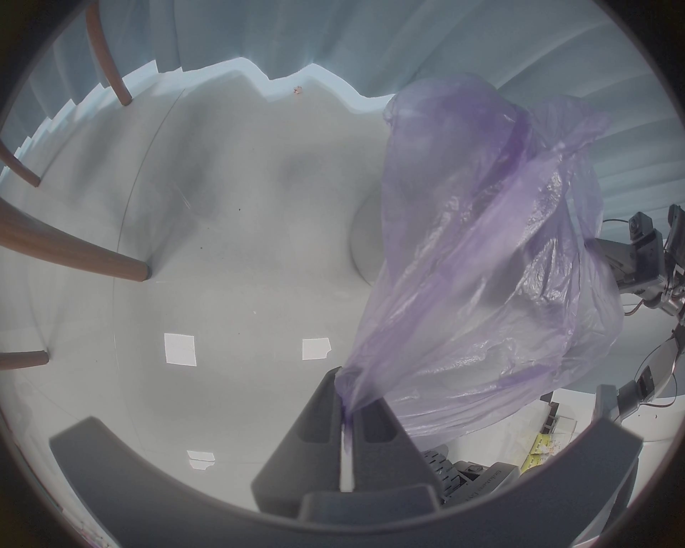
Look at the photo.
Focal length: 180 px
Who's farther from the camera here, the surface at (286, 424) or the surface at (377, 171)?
The surface at (377, 171) lies farther out.
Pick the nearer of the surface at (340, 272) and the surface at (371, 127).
Should be the surface at (340, 272).
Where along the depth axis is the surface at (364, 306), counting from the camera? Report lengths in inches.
The surface at (364, 306) sits about 11.8 inches away.
